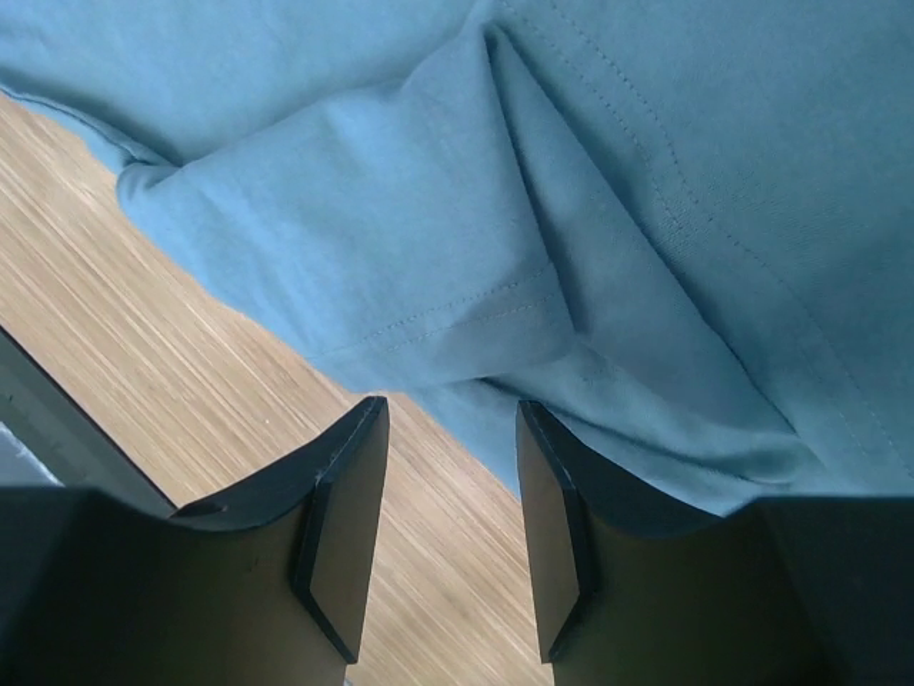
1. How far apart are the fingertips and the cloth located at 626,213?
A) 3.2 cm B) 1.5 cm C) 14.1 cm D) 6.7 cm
D)
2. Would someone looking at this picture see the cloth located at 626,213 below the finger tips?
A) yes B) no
B)
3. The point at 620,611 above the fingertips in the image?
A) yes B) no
B)
